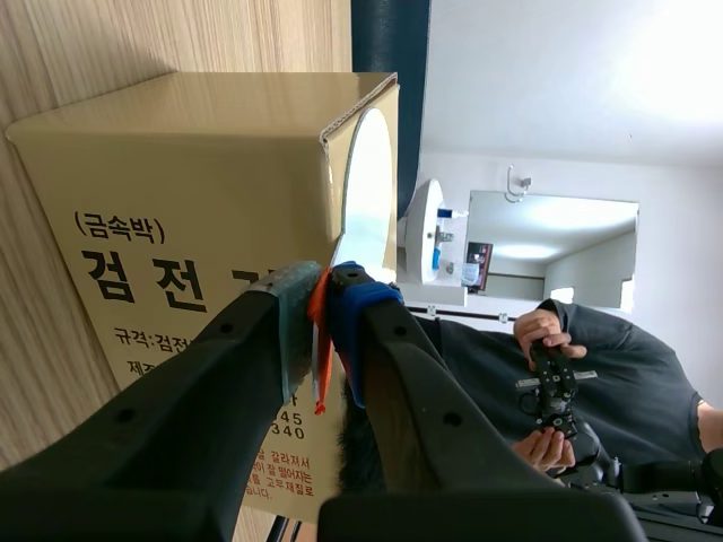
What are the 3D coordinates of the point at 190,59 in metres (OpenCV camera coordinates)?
(-0.085, -0.100, 0.209)

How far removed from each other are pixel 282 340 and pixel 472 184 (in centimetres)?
259.0

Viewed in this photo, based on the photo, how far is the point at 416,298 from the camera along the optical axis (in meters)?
2.31

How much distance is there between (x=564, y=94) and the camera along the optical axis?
6.060ft

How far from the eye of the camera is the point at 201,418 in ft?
0.23

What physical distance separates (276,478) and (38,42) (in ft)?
0.58

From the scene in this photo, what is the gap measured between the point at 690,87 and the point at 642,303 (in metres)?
1.09

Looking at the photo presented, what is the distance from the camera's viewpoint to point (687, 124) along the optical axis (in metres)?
1.92

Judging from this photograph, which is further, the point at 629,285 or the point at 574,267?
the point at 574,267

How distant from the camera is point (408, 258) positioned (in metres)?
2.35

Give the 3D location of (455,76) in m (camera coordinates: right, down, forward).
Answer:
(0.370, -0.813, 1.853)

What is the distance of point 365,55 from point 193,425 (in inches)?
20.38

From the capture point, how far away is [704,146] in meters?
2.07

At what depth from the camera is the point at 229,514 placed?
80mm

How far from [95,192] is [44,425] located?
0.09 meters

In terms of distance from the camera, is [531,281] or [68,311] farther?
[531,281]

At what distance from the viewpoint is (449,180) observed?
2590 mm

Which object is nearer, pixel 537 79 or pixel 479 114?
pixel 537 79

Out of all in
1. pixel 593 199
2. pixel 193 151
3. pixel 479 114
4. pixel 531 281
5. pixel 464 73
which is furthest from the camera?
pixel 531 281

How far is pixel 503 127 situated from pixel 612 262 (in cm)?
102.7

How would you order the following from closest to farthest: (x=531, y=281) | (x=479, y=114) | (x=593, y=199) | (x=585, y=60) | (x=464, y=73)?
(x=585, y=60), (x=464, y=73), (x=479, y=114), (x=593, y=199), (x=531, y=281)

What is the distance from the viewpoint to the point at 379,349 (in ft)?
0.27

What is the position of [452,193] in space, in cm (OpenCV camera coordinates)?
(49.1, -43.8, 258.1)
